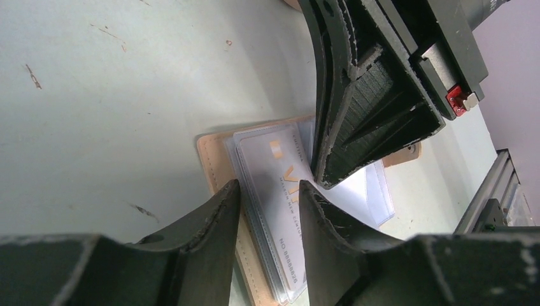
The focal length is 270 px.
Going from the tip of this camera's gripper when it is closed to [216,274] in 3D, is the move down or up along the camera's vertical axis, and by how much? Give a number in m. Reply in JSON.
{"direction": "down", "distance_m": 0.020}

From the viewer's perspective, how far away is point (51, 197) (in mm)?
106

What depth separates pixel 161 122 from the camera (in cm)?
13.9

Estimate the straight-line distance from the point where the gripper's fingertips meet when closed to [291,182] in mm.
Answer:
26

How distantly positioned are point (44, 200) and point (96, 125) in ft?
0.118

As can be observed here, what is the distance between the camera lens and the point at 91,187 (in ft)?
0.377

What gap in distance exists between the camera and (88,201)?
113mm

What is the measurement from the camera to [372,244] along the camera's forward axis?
6.6 centimetres

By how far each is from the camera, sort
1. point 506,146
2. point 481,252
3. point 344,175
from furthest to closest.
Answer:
point 506,146 > point 344,175 > point 481,252

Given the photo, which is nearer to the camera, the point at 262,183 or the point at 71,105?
the point at 71,105

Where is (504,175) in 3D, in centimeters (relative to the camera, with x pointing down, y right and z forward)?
(4.1, 43.8, 50.9)

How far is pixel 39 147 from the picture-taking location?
0.353 feet

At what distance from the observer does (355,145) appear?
0.165m

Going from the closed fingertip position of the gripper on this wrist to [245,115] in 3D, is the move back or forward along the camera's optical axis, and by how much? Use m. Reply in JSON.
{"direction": "forward", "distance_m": 0.024}

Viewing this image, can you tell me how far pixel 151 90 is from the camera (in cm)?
14.0

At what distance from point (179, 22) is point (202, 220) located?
12.4cm

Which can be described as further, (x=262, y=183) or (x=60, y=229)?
(x=262, y=183)

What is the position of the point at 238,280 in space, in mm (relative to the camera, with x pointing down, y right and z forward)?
(68, -18, 146)

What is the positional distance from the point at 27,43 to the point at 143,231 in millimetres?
92

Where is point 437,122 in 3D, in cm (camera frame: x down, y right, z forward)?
(-1.7, 9.0, 14.7)

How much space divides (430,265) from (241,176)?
126 mm

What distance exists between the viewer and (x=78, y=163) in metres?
0.114

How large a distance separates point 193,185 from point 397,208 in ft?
0.664

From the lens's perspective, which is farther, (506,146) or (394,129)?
(506,146)

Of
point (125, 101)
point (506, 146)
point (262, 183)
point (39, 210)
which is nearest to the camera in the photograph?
point (39, 210)

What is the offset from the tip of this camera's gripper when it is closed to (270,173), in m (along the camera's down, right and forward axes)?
(-0.006, 0.001, 0.013)

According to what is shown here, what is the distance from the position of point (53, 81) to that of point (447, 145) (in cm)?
42.1
